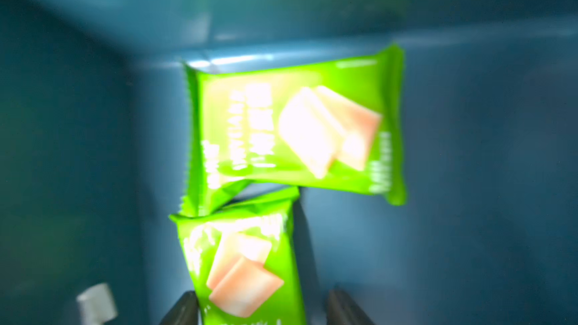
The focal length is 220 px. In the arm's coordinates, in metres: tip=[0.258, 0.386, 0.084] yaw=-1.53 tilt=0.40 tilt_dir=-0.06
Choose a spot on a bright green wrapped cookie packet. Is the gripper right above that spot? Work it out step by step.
Bright green wrapped cookie packet: pixel (244, 284)
Where the gripper would land: (259, 306)
Error right in the picture: about -0.006 m
Error up in the picture: about 0.015 m
Picture right, in the arm's axes = (cos(yaw), sin(yaw)) = (cos(-1.53), sin(-1.53)) = (0.041, -0.999)
Picture up, in the arm's axes = (-sin(yaw), cos(yaw)) = (0.999, 0.041)
Move = error right * picture right + error up * picture up = -0.006 * (0.041, -0.999) + 0.015 * (0.999, 0.041) = (0.015, 0.007) m
Goal = tip + move = (0.258, 0.386) + (0.015, 0.007) = (0.273, 0.393) m
Distance to move = sqrt(0.015^2 + 0.007^2) = 0.017 m
Lined up (within 0.02 m)? 0.017 < 0.02, so yes
